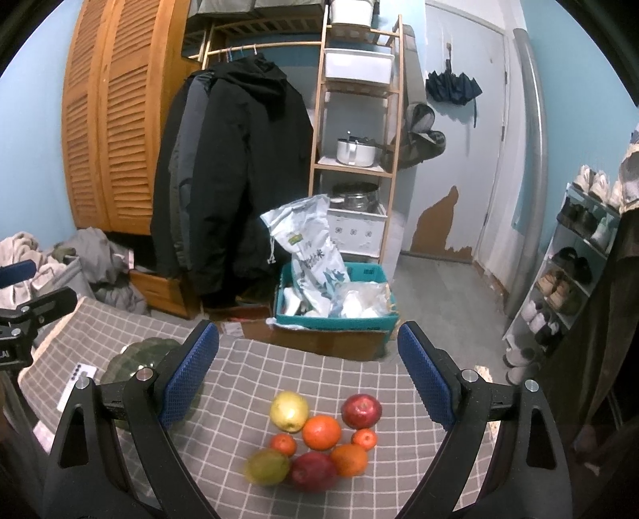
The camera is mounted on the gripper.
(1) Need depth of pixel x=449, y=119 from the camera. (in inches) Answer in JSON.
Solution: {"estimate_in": 48.8}
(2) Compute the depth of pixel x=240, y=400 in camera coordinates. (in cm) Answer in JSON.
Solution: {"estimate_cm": 39.3}
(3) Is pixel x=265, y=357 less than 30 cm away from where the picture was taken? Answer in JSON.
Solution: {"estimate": false}
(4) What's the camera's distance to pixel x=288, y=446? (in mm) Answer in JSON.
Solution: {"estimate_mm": 306}
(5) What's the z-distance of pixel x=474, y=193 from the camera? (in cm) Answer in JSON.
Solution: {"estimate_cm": 145.2}
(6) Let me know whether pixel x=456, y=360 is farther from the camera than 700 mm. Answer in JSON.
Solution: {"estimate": true}
